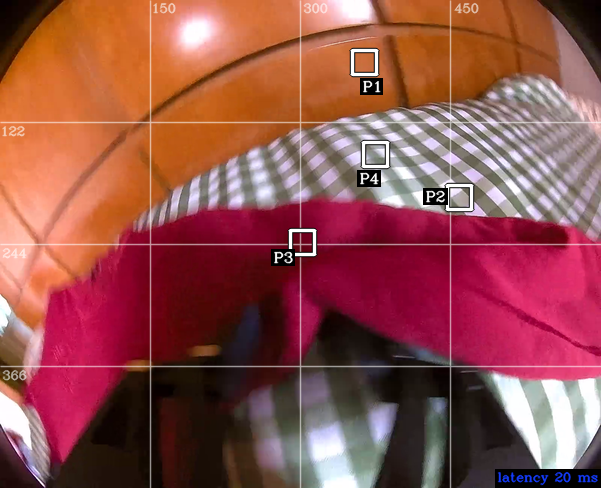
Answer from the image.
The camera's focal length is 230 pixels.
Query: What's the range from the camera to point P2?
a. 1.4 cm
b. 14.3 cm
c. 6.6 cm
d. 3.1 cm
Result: b
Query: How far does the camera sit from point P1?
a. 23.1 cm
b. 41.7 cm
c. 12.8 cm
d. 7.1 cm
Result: a
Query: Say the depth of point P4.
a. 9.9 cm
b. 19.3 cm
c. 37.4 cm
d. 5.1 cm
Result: b
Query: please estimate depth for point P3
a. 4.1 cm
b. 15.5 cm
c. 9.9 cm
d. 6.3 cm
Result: b
